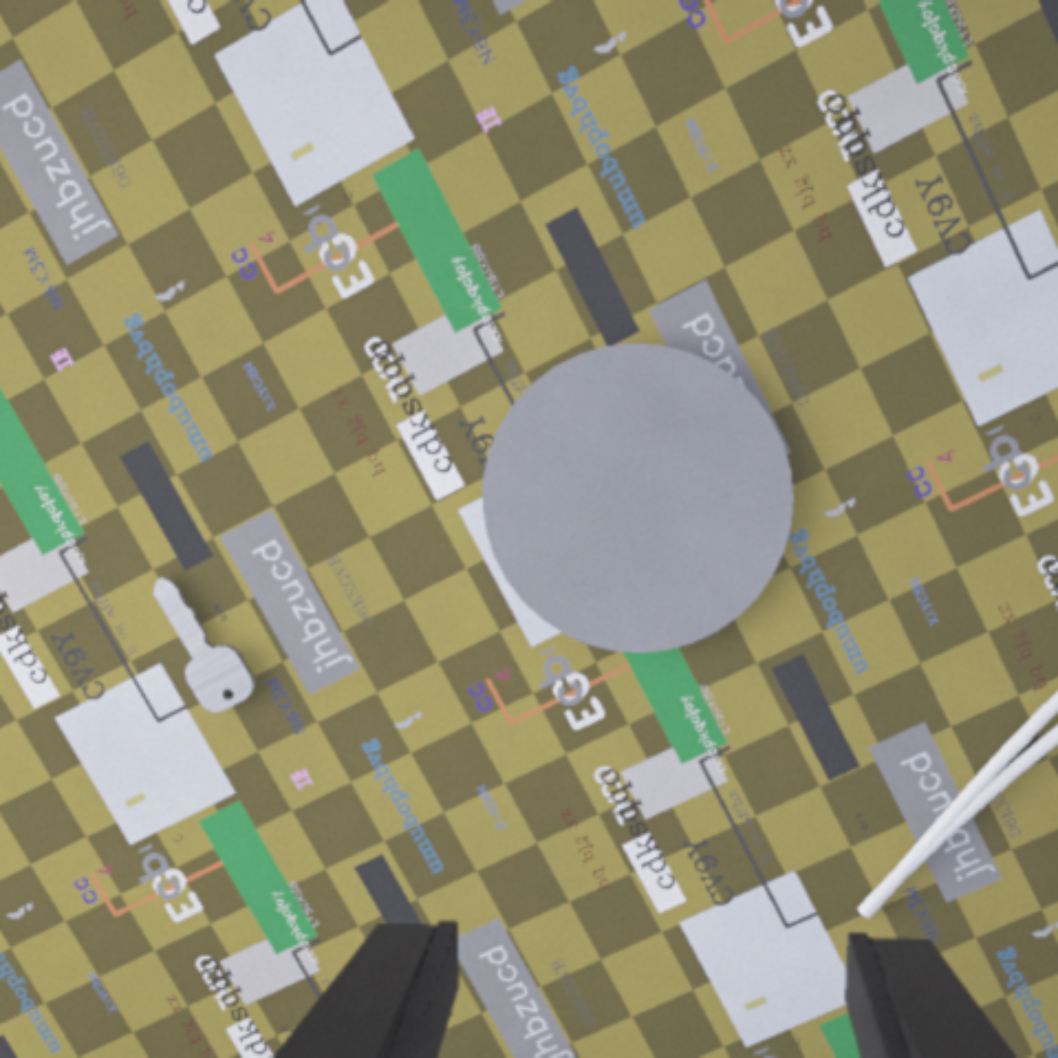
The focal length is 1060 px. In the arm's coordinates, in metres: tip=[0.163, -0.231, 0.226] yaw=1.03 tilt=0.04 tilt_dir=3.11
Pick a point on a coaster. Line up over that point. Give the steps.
Coaster: pixel (638, 497)
Where the gripper would land: (670, 547)
Offset right in the image ~ -0.011 m
Offset up in the image ~ 0.016 m
Image right, in the arm's axes = (cos(yaw), sin(yaw)) = (cos(1.03), sin(1.03)) = (0.515, 0.857)
Image up, in the arm's axes = (-sin(yaw), cos(yaw)) = (-0.857, 0.515)
Move = offset right * image right + offset up * image up = -0.011 * (0.515, 0.857) + 0.016 * (-0.857, 0.515) = (-0.019, -0.001) m
Target = tip + move = (0.163, -0.231) + (-0.019, -0.001) = (0.144, -0.232) m
Length of the move = sqrt((-0.019)**2 + (-0.001)**2) = 0.019 m
Lined up already (within 0.02 m)? 0.019 < 0.02, so yes
